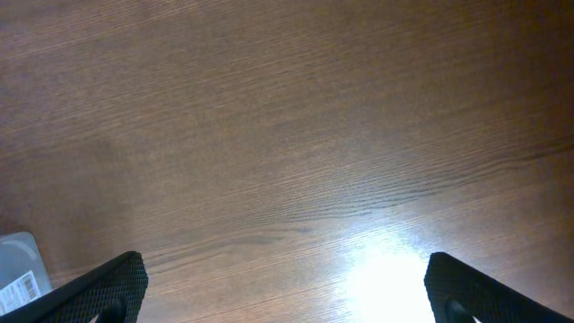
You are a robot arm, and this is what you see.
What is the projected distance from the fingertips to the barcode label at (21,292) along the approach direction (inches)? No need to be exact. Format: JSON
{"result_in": 6}
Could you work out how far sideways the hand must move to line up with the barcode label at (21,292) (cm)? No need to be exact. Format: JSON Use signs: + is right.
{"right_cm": -27}
